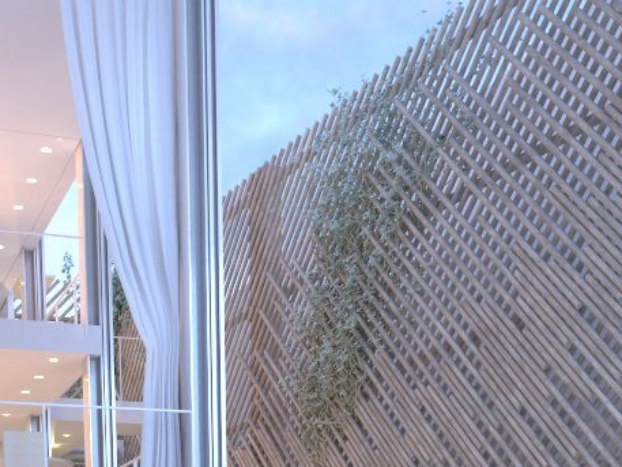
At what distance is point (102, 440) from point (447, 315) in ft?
6.80

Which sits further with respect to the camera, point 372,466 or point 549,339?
point 372,466

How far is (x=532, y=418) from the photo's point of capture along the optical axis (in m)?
5.97

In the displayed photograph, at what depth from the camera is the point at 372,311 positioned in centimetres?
743

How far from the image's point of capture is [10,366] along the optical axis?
7123 millimetres

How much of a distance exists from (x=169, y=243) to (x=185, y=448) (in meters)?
0.88

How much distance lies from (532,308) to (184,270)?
1.80 metres

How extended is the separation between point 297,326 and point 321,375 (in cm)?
43

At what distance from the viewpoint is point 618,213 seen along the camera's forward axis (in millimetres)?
5696

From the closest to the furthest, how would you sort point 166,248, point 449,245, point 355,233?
point 166,248, point 449,245, point 355,233

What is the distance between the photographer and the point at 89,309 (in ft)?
23.2

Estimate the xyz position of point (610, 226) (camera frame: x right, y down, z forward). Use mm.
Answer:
(1339, -1, 5744)

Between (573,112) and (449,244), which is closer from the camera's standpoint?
(573,112)

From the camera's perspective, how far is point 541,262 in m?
6.07

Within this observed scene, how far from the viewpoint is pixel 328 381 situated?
294 inches

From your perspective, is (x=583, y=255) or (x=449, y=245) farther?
(x=449, y=245)

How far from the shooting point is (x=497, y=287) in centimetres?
631

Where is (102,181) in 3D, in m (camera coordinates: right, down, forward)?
(-0.89, -0.21, 5.36)

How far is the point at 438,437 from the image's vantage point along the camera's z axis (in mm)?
6519

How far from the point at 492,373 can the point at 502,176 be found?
3.08 feet

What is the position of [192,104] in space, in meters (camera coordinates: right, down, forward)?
(-0.52, -0.51, 5.59)

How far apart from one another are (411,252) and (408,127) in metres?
0.74

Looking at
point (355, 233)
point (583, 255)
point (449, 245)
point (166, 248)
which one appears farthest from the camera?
point (355, 233)
